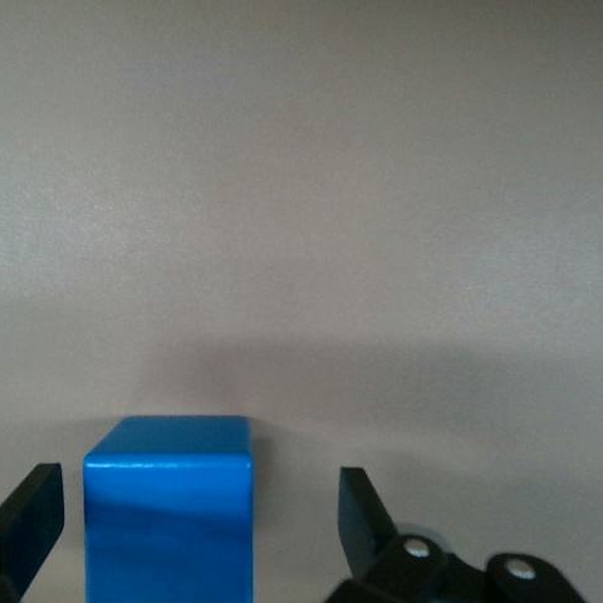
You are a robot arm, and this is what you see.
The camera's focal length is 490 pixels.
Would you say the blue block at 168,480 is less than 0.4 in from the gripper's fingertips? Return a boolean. false
